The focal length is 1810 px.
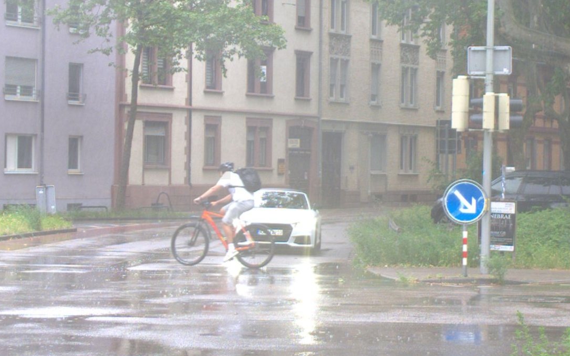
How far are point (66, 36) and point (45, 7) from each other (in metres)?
13.3

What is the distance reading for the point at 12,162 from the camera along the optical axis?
66.1 metres

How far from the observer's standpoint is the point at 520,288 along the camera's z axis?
26884 millimetres

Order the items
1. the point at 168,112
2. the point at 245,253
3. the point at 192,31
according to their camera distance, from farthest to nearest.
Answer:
the point at 168,112, the point at 192,31, the point at 245,253

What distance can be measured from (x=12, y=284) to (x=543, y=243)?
398 inches

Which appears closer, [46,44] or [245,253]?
[245,253]

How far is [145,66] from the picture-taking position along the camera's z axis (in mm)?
72926

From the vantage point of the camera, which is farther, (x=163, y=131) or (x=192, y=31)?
(x=163, y=131)

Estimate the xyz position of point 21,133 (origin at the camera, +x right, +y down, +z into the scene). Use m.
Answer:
(-9.72, -1.63, 66.57)

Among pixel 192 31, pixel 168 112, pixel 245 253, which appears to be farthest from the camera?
pixel 168 112

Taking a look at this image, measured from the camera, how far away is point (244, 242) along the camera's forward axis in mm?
30921

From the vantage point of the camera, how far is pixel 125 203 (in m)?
72.2

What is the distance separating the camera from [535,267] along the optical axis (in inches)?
1236

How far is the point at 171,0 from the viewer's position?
67.1 metres

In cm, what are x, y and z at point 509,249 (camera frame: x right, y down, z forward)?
(394, 124, 3176)

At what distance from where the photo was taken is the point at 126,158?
72271mm

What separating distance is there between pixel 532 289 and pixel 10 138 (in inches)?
1626

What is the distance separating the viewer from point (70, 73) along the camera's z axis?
68965 millimetres

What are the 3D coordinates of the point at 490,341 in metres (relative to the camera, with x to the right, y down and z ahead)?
(3.08, 2.43, 27.16)

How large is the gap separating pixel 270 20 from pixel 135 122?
28.5ft

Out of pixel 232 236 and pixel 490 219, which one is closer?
pixel 490 219

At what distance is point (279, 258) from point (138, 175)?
36.7 meters

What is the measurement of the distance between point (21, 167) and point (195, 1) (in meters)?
13.1
